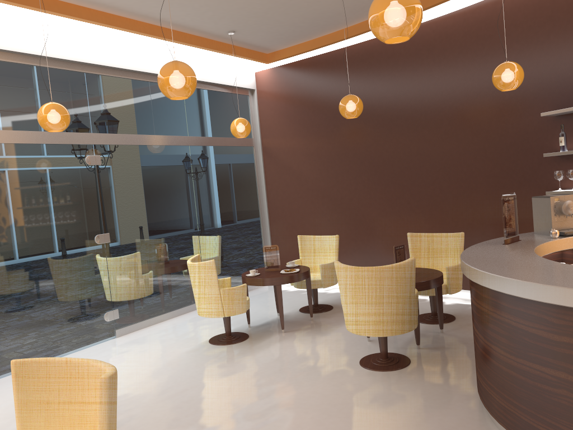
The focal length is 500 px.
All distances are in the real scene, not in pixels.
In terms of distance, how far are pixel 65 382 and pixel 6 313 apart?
11.3 feet

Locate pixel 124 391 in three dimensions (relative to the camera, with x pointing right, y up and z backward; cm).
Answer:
(-150, -163, -459)

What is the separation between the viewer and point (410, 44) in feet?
22.9

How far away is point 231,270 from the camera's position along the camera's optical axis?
8251mm

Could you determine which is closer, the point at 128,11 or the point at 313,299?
the point at 128,11

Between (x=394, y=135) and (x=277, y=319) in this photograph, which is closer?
(x=277, y=319)

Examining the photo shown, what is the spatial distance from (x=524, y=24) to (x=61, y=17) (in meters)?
5.31

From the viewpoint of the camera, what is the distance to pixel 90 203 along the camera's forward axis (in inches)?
245

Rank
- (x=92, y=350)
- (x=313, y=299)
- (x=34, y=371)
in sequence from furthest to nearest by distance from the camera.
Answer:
(x=313, y=299), (x=92, y=350), (x=34, y=371)

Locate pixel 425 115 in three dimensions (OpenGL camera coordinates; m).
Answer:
(1.94, 1.39, -6.94)

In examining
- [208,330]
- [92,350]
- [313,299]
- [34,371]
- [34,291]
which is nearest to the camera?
[34,371]

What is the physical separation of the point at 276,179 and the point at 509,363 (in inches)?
242

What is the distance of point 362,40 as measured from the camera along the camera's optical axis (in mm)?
7712

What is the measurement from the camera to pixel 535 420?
9.35ft

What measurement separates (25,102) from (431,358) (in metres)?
5.14

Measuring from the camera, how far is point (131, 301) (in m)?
6.64

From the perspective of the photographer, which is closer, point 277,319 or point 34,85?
point 34,85

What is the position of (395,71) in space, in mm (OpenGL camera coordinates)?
(1577, 2072, -7191)

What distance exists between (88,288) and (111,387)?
436 cm

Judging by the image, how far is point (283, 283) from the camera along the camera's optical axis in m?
5.91

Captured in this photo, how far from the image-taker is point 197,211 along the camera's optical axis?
302 inches

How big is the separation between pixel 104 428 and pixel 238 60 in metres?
7.00

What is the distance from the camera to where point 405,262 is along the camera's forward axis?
430 centimetres
